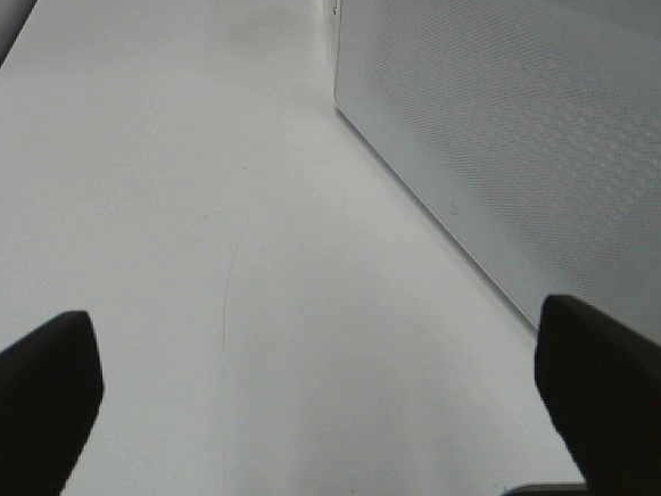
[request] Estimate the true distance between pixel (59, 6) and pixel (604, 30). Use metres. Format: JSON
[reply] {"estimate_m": 0.615}
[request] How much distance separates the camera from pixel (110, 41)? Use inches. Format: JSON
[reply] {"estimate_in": 24.0}
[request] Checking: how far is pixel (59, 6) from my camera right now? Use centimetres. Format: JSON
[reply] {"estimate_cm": 64.7}
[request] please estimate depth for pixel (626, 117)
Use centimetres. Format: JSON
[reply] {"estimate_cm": 27.7}
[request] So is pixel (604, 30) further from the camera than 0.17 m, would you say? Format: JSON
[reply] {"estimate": true}
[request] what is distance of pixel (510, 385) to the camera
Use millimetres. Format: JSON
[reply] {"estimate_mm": 383}
